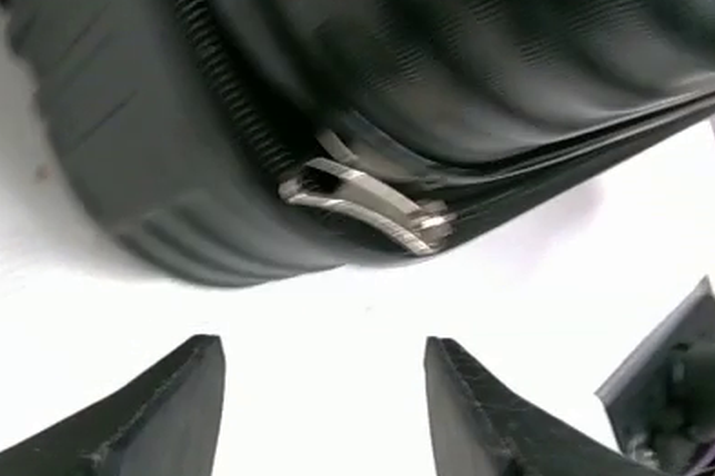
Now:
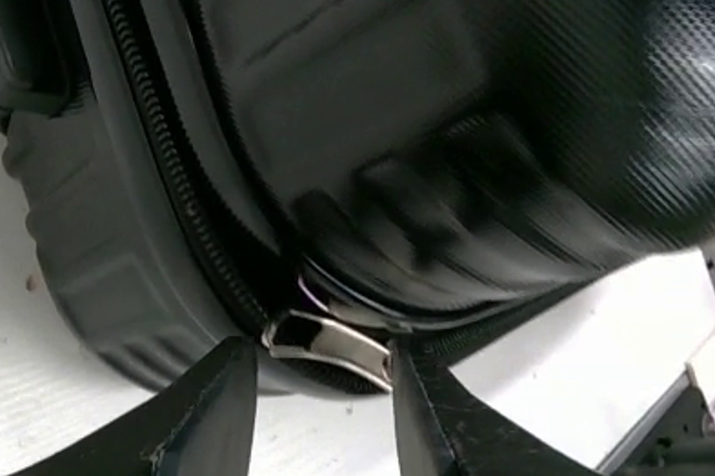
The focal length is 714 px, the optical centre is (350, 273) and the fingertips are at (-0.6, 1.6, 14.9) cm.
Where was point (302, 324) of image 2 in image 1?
[325, 175]
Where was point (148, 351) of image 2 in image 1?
[168, 227]
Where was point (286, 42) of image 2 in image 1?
out of view
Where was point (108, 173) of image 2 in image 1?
[118, 25]
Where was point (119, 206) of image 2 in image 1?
[132, 64]
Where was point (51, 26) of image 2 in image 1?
out of view
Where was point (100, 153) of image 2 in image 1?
[111, 9]
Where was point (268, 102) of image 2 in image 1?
out of view
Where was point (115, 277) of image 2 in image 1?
[129, 148]
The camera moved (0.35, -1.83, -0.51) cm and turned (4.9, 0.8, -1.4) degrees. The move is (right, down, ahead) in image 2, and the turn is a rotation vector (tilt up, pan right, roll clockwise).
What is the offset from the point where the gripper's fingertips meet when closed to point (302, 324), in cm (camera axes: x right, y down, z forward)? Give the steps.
Same point in image 1: (325, 175)
Lens distortion: small
With the camera's turn undone = (325, 175) rotated by (-4.9, -0.8, 1.4) degrees = (317, 236)
Parallax in y = 236 - 324 = -88 px
Pixels from centre = 236 - 273 = -37 px
Depth = (focal length * move down - pixels from centre * move ahead) / parallax = (714 * (-1.83) - (-37) * (-0.51)) / (-88) = (-1306.62 - 18.87) / (-88) = -1325.49 / (-88) = 15.1 cm
Right of the camera = (x - centre x) * depth / focal length = (302 - 350) * 15.1 / 714 = -1.0 cm
Down from the camera = (y - centre y) * depth / focal length = (324 - 273) * 15.1 / 714 = 1.1 cm
From the fingertips = (right, down, depth) - fingertips = (-1.0, 1.1, 15.1) - (-0.6, 1.6, 14.9) = (-0.4, -0.5, 0.2) cm
Between the fingers? maybe
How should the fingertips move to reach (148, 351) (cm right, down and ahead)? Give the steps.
Same point in image 1: (168, 227)
Lens distortion: small
With the camera's turn undone = (168, 227) rotated by (-4.9, -0.8, 1.4) degrees = (158, 284)
Parallax in y = 284 - 351 = -67 px
Pixels from centre = 284 - 273 = 11 px
Depth = (focal length * move down - pixels from centre * move ahead) / parallax = (714 * (-1.83) - 11 * (-0.51)) / (-67) = (-1306.62 - (-5.61)) / (-67) = -1301.01 / (-67) = 19.4 cm
Right of the camera = (x - centre x) * depth / focal length = (148 - 350) * 19.4 / 714 = -5.5 cm
Down from the camera = (y - centre y) * depth / focal length = (351 - 273) * 19.4 / 714 = 2.1 cm
From the fingertips = (right, down, depth) - fingertips = (-5.5, 2.1, 19.4) - (-0.6, 1.6, 14.9) = (-4.9, 0.5, 4.5) cm
Between the fingers? no
